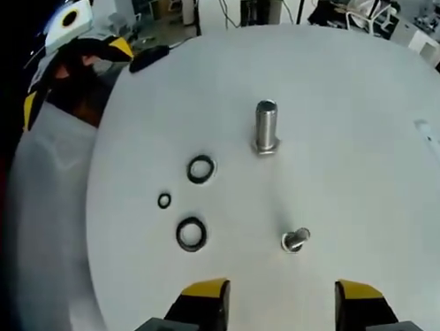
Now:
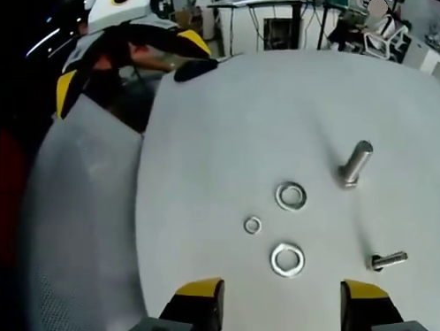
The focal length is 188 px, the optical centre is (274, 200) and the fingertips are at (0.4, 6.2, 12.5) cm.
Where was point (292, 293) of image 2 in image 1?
[198, 268]
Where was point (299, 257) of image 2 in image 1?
[203, 232]
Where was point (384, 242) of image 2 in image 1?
[304, 217]
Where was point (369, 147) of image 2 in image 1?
[271, 105]
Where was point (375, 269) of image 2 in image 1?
[290, 249]
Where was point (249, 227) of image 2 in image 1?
[162, 203]
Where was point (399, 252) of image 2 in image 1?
[300, 229]
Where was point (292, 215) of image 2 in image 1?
[199, 188]
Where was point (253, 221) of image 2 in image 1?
[165, 197]
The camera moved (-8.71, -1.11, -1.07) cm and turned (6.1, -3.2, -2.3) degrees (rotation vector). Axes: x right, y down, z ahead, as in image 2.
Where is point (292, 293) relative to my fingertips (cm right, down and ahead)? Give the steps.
Match in image 1: (198, 268)
Lens distortion: too large to triangulate
Depth ≈ 16.9 cm
Right of the camera ≈ 1.8 cm
Down from the camera ≈ 9.1 cm
Offset = (right, down, depth) - fingertips = (1.8, 9.1, 16.9) - (0.4, 6.2, 12.5) = (1.4, 2.9, 4.4) cm
Would closing now pinch that exact spot? no
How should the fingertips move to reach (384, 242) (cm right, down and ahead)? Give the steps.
Match in image 1: (304, 217)
Lens distortion: too large to triangulate
Depth ≈ 19.2 cm
Right of the camera ≈ 13.1 cm
Down from the camera ≈ 4.9 cm
Offset = (right, down, depth) - fingertips = (13.1, 4.9, 19.2) - (0.4, 6.2, 12.5) = (12.7, -1.3, 6.7) cm
Would closing now pinch that exact spot? no
